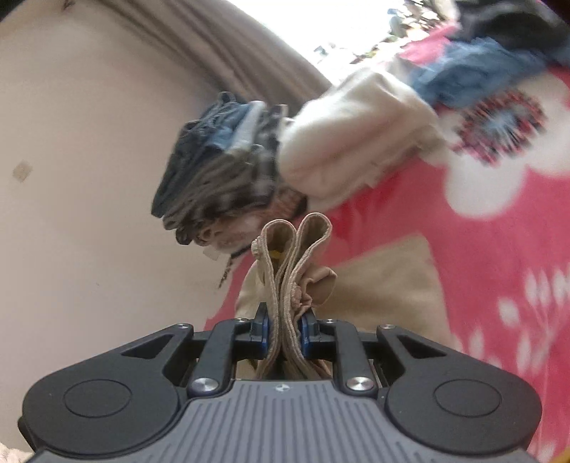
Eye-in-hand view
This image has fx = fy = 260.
Of the spot at pixel (161, 145) and the spot at pixel (450, 146), the one in front from the camera's view is the spot at pixel (450, 146).
Of the spot at pixel (225, 369) and the spot at pixel (140, 296), the one in front from the camera's view is the spot at pixel (225, 369).
Of the spot at pixel (102, 128) and the spot at pixel (409, 72), the one in front from the camera's view is the spot at pixel (409, 72).
The spot at pixel (390, 105) lies at roughly 0.25 m from the camera.
